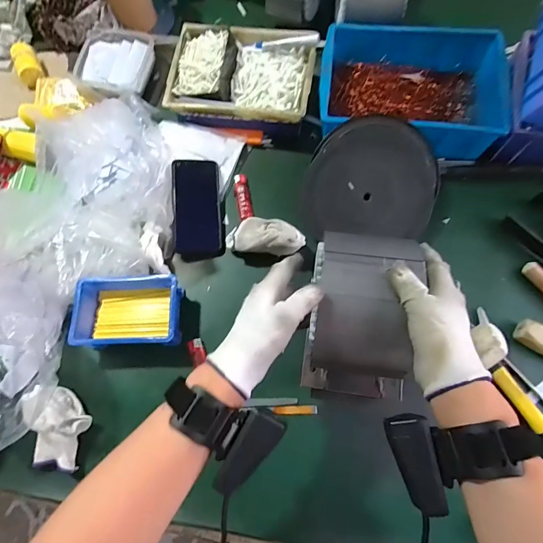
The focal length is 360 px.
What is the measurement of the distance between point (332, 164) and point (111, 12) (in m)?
0.608

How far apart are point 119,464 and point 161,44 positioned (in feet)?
2.494

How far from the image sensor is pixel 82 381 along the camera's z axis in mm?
528

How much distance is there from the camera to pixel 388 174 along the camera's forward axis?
545 mm

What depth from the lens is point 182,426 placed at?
277mm

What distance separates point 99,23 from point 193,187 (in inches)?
17.93

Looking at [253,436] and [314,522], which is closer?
[253,436]

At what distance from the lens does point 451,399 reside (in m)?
0.289

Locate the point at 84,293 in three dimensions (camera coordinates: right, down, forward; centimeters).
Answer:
(-27.6, 3.3, 52.8)

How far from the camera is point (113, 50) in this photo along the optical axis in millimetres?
706

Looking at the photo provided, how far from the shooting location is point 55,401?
494mm

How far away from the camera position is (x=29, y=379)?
531 millimetres

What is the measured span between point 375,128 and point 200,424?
1.523 feet

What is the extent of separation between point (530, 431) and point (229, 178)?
58.2 centimetres

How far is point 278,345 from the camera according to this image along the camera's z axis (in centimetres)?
31.0

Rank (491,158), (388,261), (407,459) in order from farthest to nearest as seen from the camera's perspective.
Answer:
(491,158) → (388,261) → (407,459)

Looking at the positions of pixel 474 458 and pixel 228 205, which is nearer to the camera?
pixel 474 458

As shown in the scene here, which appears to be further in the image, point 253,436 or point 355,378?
point 355,378

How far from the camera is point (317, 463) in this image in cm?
50.6

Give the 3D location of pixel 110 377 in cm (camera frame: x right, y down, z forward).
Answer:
(-23.9, 15.7, 53.2)

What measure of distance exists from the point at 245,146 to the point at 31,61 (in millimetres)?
494

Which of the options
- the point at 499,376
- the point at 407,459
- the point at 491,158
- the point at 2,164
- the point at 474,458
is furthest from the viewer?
the point at 2,164

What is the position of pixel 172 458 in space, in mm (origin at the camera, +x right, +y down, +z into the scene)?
(-74, 140, 269)
